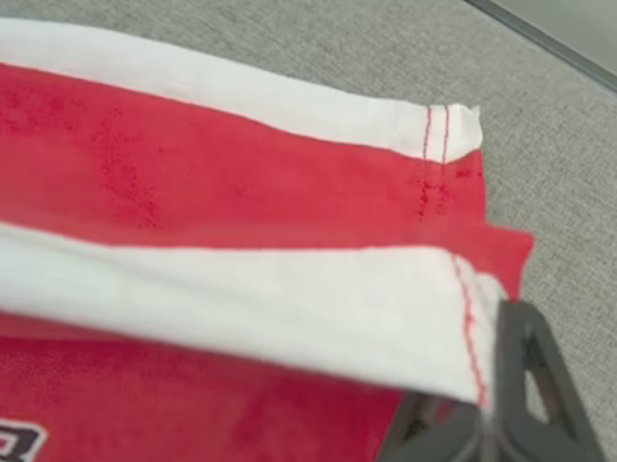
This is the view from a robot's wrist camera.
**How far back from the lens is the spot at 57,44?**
214 millimeters from the camera.

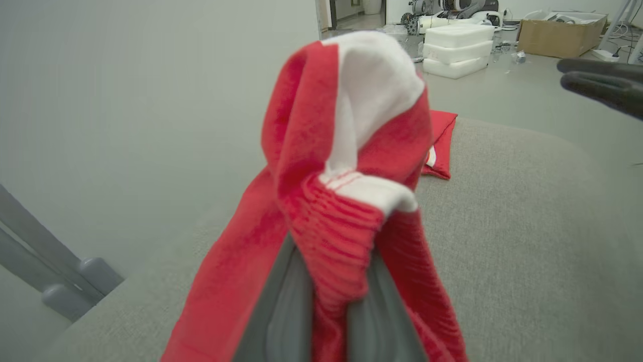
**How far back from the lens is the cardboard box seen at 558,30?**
1838 millimeters from the camera.

